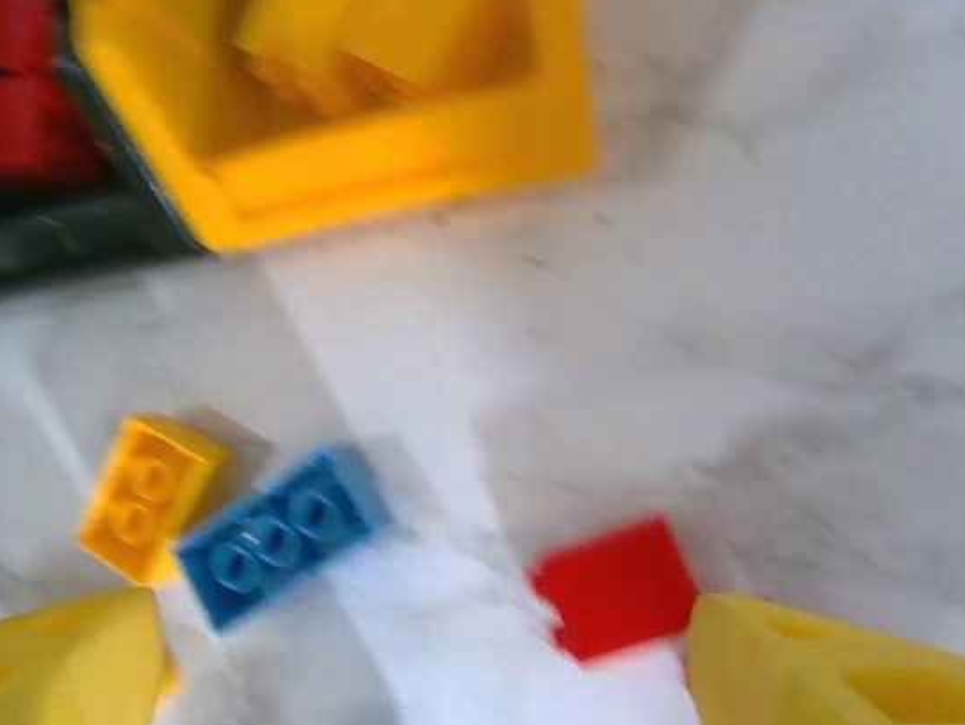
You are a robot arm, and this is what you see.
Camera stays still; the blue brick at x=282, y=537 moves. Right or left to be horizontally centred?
Right.
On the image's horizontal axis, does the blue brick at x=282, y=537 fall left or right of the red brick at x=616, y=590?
Left.
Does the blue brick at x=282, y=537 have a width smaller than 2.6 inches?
Yes.
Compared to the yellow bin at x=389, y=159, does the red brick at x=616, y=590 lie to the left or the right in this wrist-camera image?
Right.
